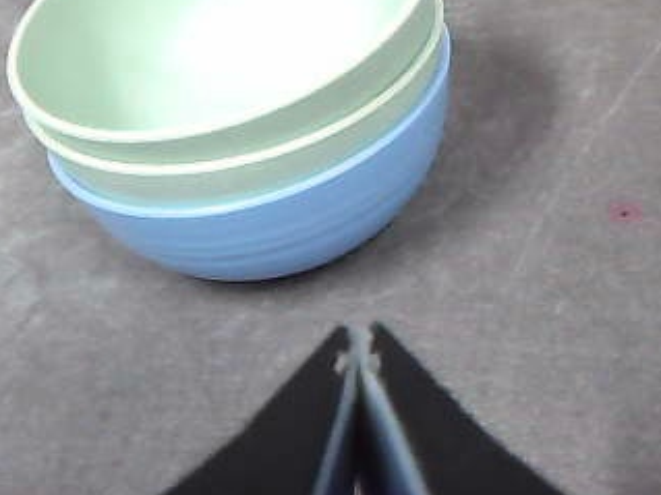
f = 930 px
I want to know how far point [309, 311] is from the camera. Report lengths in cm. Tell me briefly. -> About 29.9 cm.
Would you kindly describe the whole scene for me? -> A stack of pale green and blue bowls sits on a grey surface in the upper left of the view. The dark fingers of a gripper reach in from the bottom, and there is a small reddish mark on the surface to the right.
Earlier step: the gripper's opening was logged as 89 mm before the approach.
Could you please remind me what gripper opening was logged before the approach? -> 89 mm
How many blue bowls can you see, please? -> One blue bowl.
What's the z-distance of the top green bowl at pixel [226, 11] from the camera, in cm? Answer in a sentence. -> The depth is 35.9 cm.
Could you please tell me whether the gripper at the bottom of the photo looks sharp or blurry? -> The gripper looks somewhat blurry.
